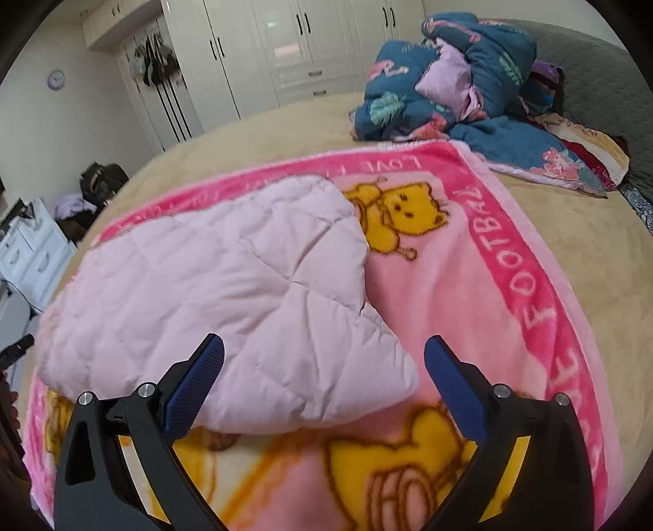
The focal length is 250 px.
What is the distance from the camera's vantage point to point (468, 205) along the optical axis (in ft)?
1.11

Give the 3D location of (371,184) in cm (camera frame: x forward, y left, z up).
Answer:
(42.9, -8.4, 15.0)

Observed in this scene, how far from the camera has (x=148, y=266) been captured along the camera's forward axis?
221mm

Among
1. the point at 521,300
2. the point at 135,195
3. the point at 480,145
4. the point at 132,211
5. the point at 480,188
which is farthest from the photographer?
the point at 135,195

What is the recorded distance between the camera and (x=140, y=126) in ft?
7.09

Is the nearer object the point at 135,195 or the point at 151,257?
the point at 151,257

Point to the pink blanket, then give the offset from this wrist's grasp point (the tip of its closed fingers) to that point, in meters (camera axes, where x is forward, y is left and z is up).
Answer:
(469, 286), offset (0.122, -0.165, 0.016)

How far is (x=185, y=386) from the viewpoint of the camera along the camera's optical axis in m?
0.07

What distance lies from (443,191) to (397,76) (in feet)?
1.54

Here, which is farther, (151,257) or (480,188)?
(480,188)

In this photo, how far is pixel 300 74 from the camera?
179.4cm

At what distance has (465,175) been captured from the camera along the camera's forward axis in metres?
0.41

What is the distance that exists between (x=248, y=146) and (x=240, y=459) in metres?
0.91

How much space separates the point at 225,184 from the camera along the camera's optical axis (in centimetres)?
54.9

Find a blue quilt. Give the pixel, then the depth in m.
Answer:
[445, 82], 0.504 m

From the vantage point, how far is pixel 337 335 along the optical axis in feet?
0.53

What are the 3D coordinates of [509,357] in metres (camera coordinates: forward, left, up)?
(0.184, -0.182, -0.087)

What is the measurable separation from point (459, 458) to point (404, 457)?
49 mm

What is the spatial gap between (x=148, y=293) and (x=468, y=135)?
700mm
